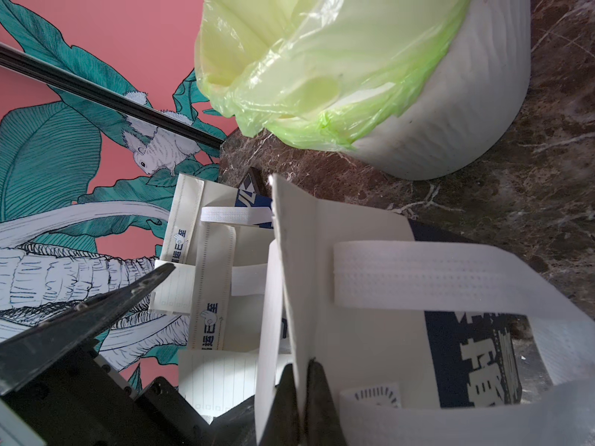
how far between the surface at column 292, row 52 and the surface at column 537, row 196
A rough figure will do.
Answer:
about 31 centimetres
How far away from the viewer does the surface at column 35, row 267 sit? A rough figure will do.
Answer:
about 60 centimetres
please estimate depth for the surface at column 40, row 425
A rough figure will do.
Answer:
about 11 centimetres
